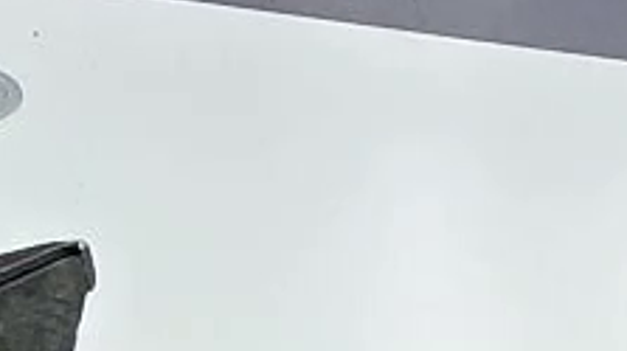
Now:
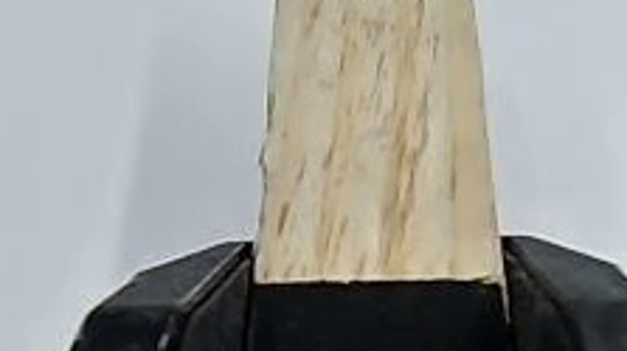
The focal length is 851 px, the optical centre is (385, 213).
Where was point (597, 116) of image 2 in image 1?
out of view
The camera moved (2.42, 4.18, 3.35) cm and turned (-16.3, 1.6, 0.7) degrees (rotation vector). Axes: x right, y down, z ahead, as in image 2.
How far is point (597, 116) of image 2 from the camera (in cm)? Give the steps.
Same point in image 1: out of view, so can't triangulate
Depth: about 19.0 cm
